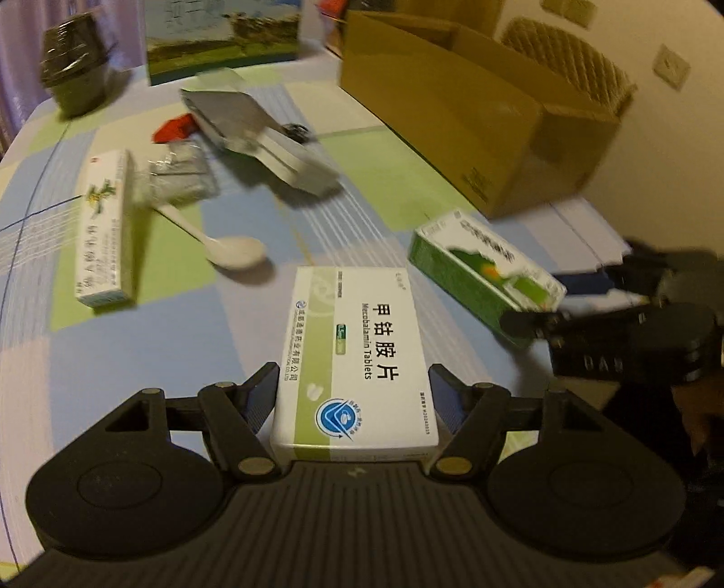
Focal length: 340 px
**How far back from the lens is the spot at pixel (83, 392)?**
15.8 centimeters

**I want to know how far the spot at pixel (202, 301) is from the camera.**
21.5 centimeters

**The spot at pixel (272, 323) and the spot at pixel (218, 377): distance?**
5.0 centimeters

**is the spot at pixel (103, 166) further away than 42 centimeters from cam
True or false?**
False

